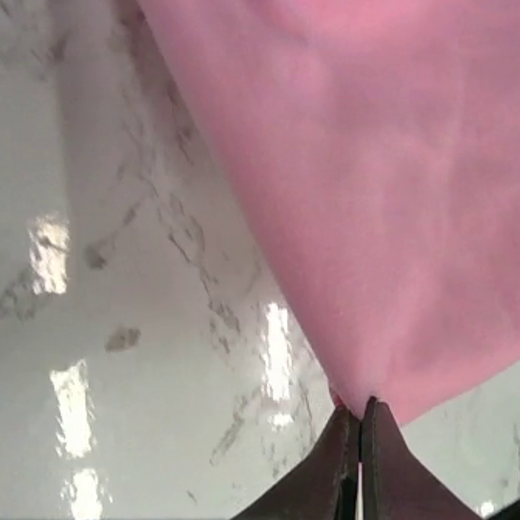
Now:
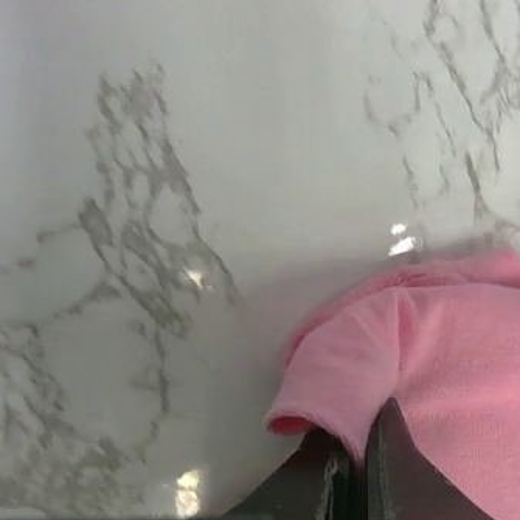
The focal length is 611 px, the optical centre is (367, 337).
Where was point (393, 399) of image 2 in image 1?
moved
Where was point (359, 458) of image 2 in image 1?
on the gripper
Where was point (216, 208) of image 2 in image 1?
out of view
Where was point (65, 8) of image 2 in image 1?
out of view
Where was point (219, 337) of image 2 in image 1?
out of view
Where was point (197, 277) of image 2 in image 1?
out of view
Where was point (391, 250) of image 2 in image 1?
out of view
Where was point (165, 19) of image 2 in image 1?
out of view
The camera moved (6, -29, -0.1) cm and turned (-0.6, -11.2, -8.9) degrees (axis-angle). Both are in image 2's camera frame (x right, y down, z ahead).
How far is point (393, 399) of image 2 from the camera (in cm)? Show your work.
In image 1: it moved, so can't triangulate
Estimated depth: about 14.4 cm
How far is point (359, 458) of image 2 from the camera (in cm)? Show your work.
In image 1: it moves with the camera, so can't triangulate
Estimated depth: about 10.6 cm
